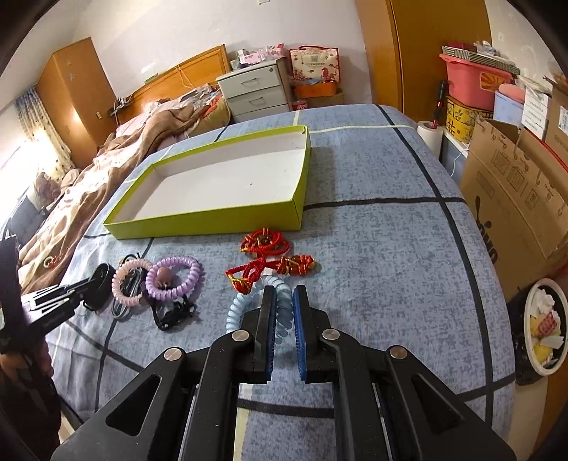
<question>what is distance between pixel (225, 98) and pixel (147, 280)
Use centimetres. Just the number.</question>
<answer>137.6</answer>
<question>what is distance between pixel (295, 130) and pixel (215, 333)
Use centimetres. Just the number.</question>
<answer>24.0</answer>
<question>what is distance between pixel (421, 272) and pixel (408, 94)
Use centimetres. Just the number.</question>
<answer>99.8</answer>
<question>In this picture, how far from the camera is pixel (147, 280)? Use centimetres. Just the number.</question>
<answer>16.2</answer>
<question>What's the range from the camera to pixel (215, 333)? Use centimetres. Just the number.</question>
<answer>13.8</answer>
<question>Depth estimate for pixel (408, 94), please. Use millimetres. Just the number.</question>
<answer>700</answer>
